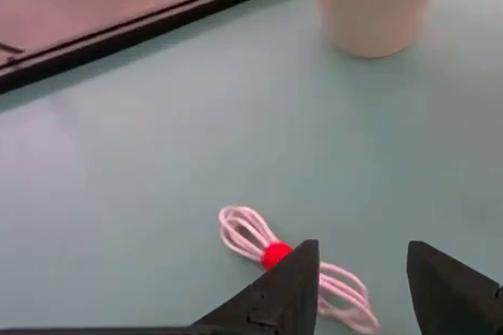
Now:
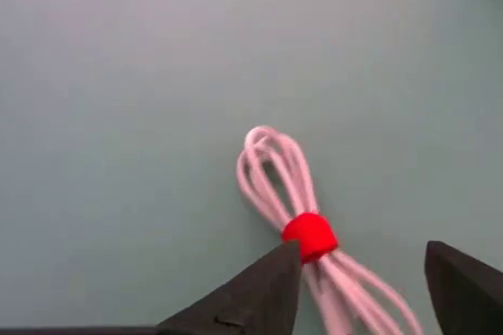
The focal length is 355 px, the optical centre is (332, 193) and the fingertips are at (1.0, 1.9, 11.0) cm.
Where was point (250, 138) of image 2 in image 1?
[222, 215]
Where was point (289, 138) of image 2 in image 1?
[247, 207]
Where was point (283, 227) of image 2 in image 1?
[260, 258]
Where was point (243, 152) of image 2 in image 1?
[222, 225]
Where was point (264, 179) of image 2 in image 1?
[240, 236]
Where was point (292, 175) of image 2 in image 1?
[258, 229]
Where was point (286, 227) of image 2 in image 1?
[262, 257]
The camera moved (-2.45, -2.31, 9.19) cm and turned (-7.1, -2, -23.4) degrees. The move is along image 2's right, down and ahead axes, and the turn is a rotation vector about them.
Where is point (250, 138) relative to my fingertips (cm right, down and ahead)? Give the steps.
In image 1: (222, 215)
Lens distortion: small
Corrected for the turn = (222, 215) rotated by (7.1, 2, 23.4) degrees = (244, 129)
Disparity in y = 129 - 138 = -9 px, too small to triangulate
Estimated depth: about 15.8 cm
Right of the camera = (x - centre x) * depth / focal length = (250 - 332) * 15.8 / 355 = -3.6 cm
Down from the camera = (y - centre y) * depth / focal length = (138 - 193) * 15.8 / 355 = -2.4 cm
From the fingertips = (right, down, depth) - fingertips = (-3.6, -2.4, 15.8) - (1.0, 1.9, 11.0) = (-4.6, -4.3, 4.8) cm
Would closing now pinch that exact spot? no
